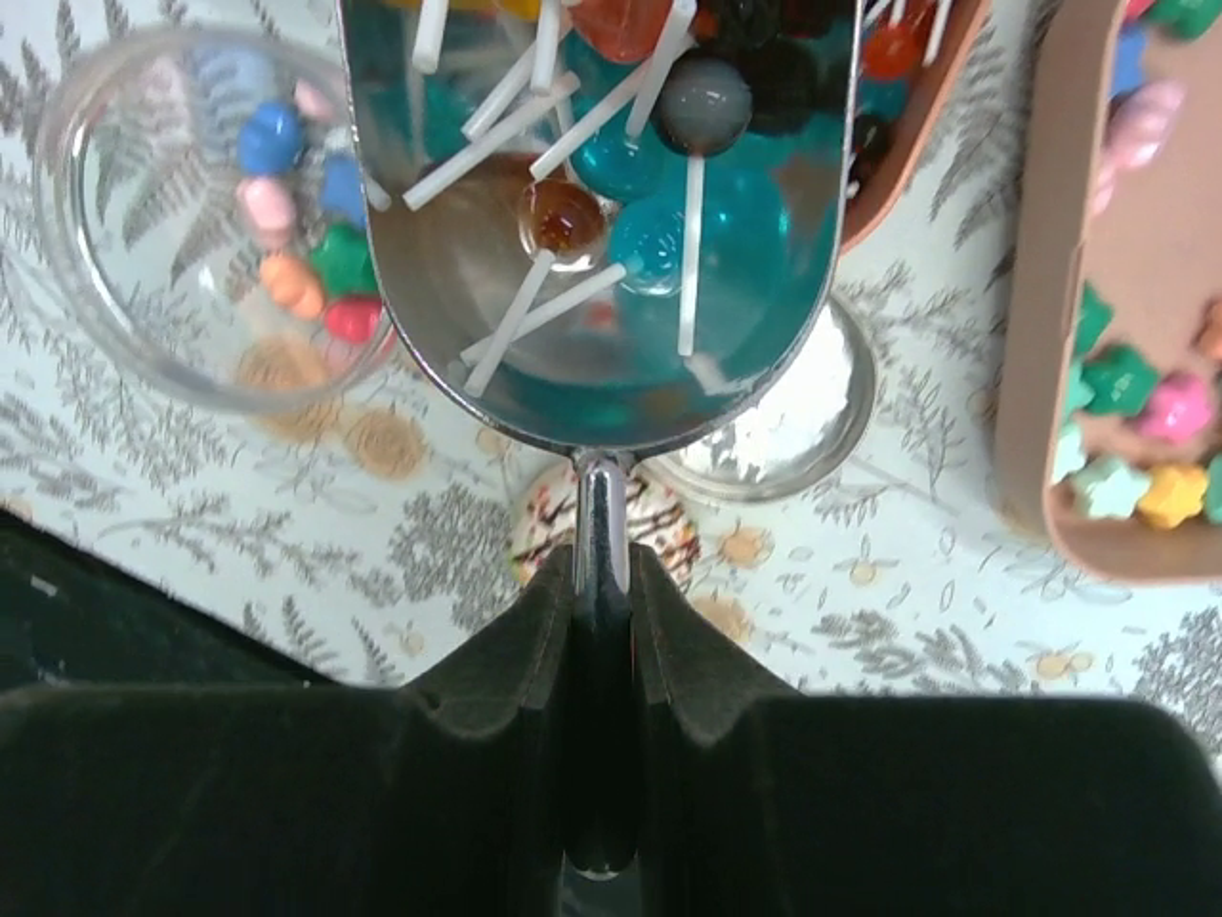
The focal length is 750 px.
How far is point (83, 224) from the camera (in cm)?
26.5
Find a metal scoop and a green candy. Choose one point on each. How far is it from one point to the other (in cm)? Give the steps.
Metal scoop: pixel (600, 390), depth ≈ 12.2 cm
Green candy: pixel (340, 258), depth ≈ 23.8 cm
Offset across the image ≈ 10.0 cm
Depth offset = 23.8 - 12.2 = 11.6 cm
Total distance = √(offset across the image² + depth offset²) = √(10.0² + 11.6²) = 15.3 cm
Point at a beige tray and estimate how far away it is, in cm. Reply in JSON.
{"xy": [1148, 253], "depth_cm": 23.4}
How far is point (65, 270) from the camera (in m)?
0.272
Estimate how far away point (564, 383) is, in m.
0.121
